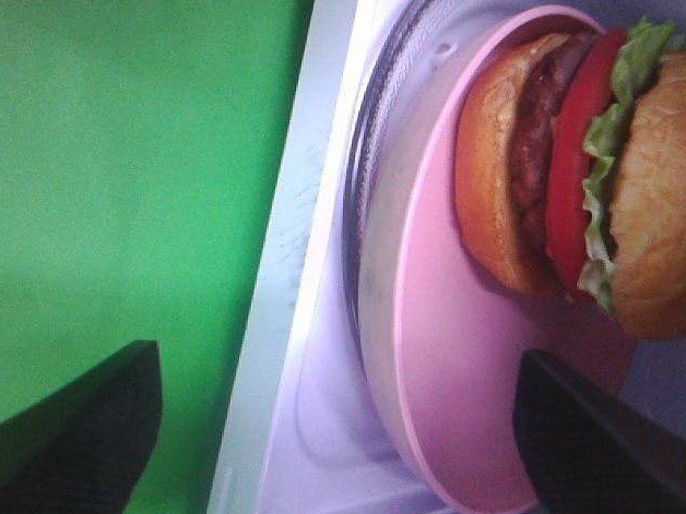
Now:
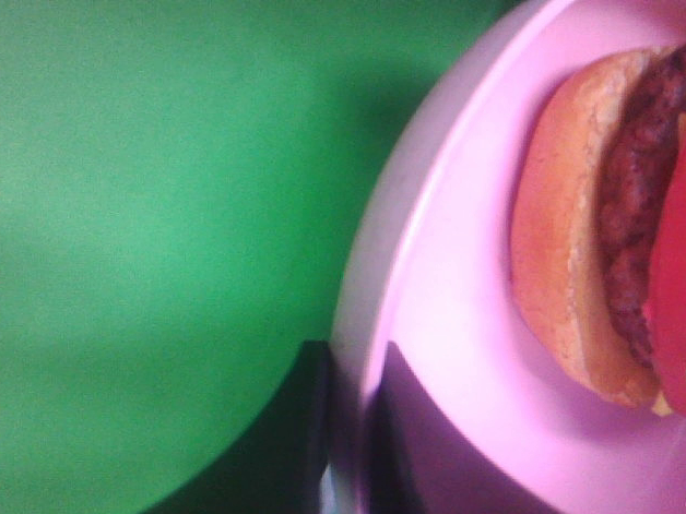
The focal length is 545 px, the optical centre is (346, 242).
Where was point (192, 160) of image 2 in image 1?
out of view
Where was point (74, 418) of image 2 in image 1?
out of view
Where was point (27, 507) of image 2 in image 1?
out of view
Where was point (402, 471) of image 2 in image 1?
on the gripper
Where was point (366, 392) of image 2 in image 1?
moved
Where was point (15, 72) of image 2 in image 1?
out of view
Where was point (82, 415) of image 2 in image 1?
out of view
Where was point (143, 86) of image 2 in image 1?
out of view
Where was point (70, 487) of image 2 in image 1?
out of view
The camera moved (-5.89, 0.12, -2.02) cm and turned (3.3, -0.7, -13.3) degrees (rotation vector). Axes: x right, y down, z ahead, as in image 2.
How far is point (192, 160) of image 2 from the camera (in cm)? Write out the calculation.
Match in image 1: out of view, so can't triangulate
Estimated depth ~ 17.6 cm
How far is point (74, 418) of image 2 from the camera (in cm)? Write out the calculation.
Match in image 1: out of view, so can't triangulate
Estimated depth ~ 17.2 cm
